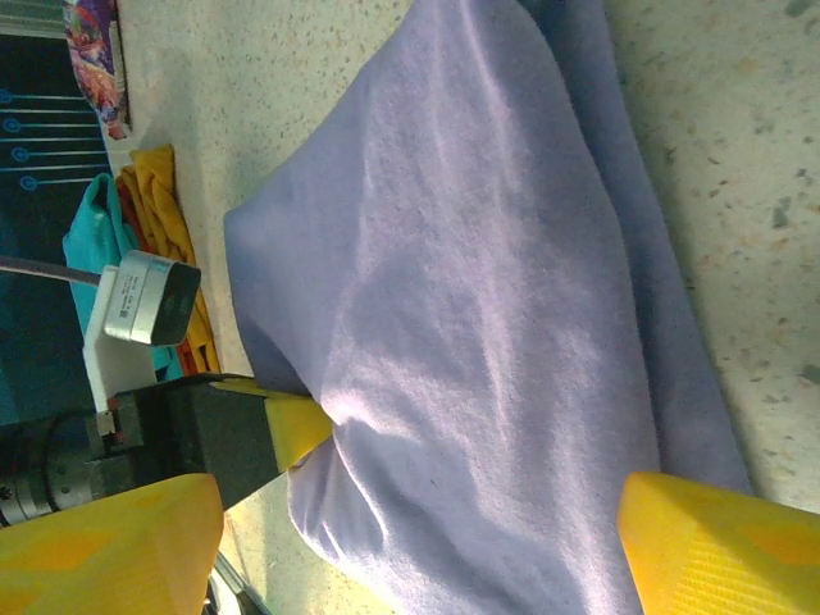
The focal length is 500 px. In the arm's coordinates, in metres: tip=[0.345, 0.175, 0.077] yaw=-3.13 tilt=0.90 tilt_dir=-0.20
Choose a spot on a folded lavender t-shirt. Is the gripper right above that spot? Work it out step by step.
Folded lavender t-shirt: pixel (474, 295)
Where the gripper would land: (563, 422)
Offset right in the picture: about -0.033 m
Offset up in the picture: about 0.024 m
Picture right, in the arm's axes = (cos(yaw), sin(yaw)) = (cos(-3.13), sin(-3.13)) = (-1.000, -0.012)
Picture up, in the arm's axes = (-sin(yaw), cos(yaw)) = (0.012, -1.000)
Move = offset right * picture right + offset up * picture up = -0.033 * (-1.000, -0.012) + 0.024 * (0.012, -1.000) = (0.033, -0.024) m
Target = tip + move = (0.345, 0.175) + (0.033, -0.024) = (0.378, 0.151) m
Length of the move = sqrt(0.033^2 + (-0.024)^2) = 0.041 m
Lined up (within 0.02 m)? 0.041 >= 0.02, so no
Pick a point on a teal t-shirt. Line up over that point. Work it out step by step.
Teal t-shirt: pixel (96, 244)
Where the gripper would land: (563, 422)
Offset right in the picture: about -0.418 m
Offset up in the picture: about 0.001 m
Picture right, in the arm's axes = (cos(yaw), sin(yaw)) = (cos(-3.13), sin(-3.13)) = (-1.000, -0.012)
Picture up, in the arm's axes = (-sin(yaw), cos(yaw)) = (0.012, -1.000)
Move = offset right * picture right + offset up * picture up = -0.418 * (-1.000, -0.012) + 0.001 * (0.012, -1.000) = (0.418, 0.004) m
Target = tip + move = (0.345, 0.175) + (0.418, 0.004) = (0.763, 0.179) m
Length of the move = sqrt(0.418^2 + 0.004^2) = 0.418 m
Lined up before the move (within 0.02 m)? 0.418 >= 0.02, so no
